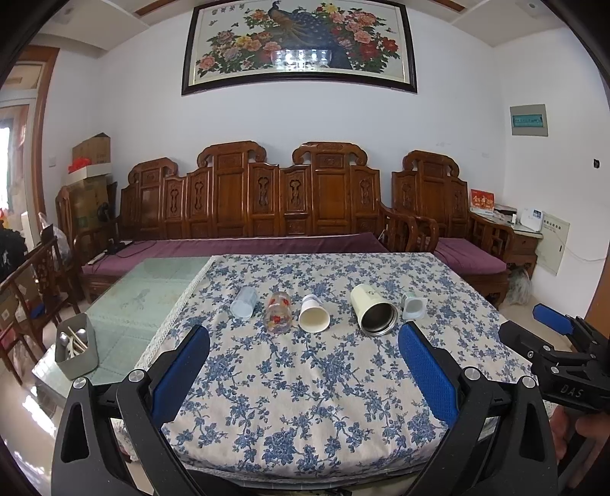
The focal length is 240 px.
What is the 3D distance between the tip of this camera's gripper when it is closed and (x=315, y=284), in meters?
0.62

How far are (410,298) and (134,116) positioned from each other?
233.7cm

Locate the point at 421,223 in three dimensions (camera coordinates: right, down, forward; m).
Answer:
(0.622, -0.193, 1.127)

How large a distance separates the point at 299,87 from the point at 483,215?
5.655 ft

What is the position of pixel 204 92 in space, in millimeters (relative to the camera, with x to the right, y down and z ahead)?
(-760, -1269, 1338)

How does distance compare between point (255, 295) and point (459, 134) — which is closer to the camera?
point (255, 295)

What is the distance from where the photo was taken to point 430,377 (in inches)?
3.11

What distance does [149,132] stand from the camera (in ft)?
4.65

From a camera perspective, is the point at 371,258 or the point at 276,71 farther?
the point at 276,71

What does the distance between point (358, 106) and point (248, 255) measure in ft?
4.37

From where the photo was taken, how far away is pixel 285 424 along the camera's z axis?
1.026 feet

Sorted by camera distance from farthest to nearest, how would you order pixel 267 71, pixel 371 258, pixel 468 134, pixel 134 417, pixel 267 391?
1. pixel 468 134
2. pixel 267 71
3. pixel 371 258
4. pixel 267 391
5. pixel 134 417

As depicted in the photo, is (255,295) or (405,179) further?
(405,179)

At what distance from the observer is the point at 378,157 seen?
154.8 centimetres

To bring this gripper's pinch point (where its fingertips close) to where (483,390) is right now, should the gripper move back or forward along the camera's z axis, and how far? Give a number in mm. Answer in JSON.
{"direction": "back", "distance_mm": 76}

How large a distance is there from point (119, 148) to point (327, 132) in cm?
182.6

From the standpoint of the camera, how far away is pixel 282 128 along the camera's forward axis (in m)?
1.48

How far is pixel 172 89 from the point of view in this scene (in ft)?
4.25

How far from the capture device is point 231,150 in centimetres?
149.1

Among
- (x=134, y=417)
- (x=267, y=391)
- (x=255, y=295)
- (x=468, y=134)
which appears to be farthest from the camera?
(x=468, y=134)

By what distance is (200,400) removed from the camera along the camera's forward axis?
1.119ft

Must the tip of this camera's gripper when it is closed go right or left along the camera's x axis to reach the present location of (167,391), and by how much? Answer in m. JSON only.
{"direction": "left", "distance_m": 0.051}

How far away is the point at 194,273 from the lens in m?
0.82

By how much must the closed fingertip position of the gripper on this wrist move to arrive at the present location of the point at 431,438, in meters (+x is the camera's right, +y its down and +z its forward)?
(0.206, 0.258, 0.124)

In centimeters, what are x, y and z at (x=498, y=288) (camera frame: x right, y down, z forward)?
(125.1, 18.7, 112.4)

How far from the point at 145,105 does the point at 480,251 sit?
2.84m

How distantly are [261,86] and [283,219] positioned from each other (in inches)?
40.51
